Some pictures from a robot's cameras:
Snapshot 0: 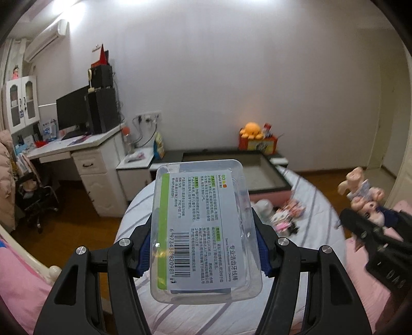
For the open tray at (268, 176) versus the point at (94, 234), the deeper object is the point at (94, 234).
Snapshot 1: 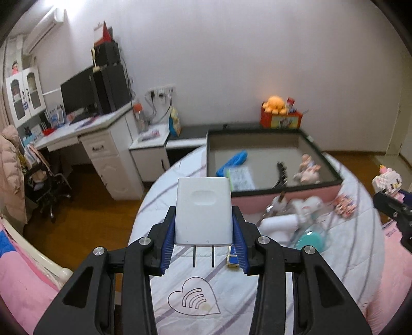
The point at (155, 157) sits 1175 mm from the camera.
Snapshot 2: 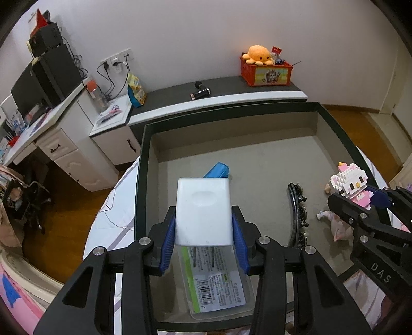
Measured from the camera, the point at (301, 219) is 144 mm away.
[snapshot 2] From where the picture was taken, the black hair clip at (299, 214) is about 147 mm away.
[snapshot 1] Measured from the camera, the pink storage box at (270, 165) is 361 mm away.
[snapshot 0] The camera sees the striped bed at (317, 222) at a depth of 293 mm.
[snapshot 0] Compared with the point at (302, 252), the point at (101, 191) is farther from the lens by 1042 mm.
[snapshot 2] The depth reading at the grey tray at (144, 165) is 173 mm.
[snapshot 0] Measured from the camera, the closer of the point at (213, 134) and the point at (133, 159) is the point at (133, 159).
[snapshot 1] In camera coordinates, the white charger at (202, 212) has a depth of 102 mm.
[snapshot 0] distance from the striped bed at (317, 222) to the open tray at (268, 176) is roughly 221 mm
